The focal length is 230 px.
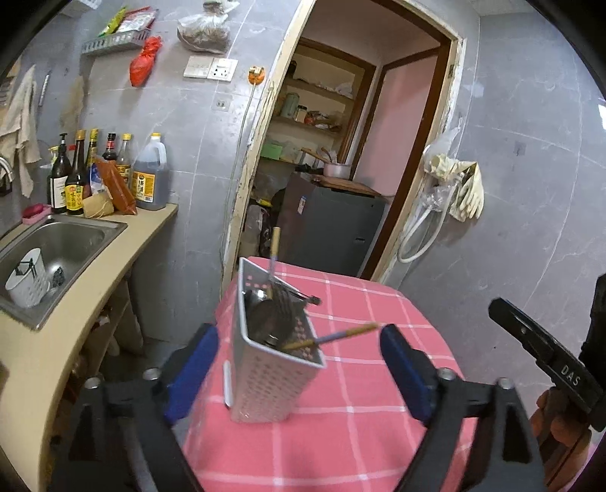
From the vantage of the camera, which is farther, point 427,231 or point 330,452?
point 427,231

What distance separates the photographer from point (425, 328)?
50.3 centimetres

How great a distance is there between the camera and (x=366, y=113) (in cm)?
168.7

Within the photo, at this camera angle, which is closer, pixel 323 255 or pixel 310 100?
pixel 323 255

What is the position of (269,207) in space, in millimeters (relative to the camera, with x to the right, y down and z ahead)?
(-257, -486, 1943)

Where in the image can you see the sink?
(76, 235)

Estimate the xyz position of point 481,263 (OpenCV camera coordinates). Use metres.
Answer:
(0.682, -0.004, 0.682)

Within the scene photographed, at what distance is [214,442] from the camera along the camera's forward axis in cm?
19.6

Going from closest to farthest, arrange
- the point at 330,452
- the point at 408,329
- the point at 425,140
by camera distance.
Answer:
the point at 330,452 → the point at 408,329 → the point at 425,140

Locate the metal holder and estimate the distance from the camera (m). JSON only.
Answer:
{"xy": [269, 363], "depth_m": 0.168}

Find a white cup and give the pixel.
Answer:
(28, 278)

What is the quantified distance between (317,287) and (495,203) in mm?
757

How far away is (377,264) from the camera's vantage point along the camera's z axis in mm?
1125

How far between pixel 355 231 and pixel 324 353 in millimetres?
1101

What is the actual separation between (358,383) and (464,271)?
71.8cm

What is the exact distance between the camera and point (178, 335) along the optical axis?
1.04m

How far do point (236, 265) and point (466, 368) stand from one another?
3.462 feet

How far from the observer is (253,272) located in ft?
0.81

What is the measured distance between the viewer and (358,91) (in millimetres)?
1641

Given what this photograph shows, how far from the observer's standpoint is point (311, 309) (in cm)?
47.4
